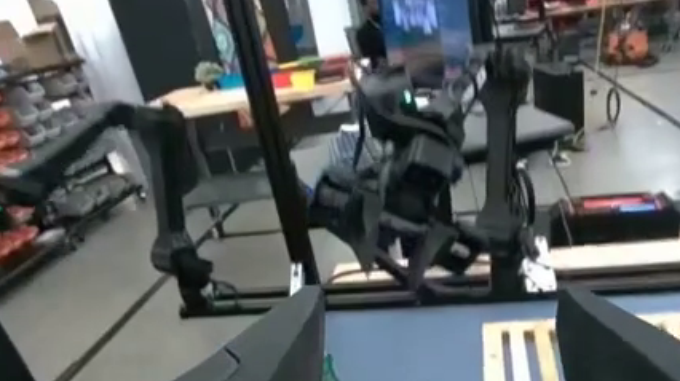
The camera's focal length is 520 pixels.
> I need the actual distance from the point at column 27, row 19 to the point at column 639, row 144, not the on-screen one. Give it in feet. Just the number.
15.0
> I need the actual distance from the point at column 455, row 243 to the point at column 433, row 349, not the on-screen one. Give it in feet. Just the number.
1.0
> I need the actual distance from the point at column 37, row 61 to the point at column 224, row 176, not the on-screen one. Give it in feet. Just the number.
5.6
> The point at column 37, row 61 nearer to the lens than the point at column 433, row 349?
No
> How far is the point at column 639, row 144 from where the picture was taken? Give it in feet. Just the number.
11.5
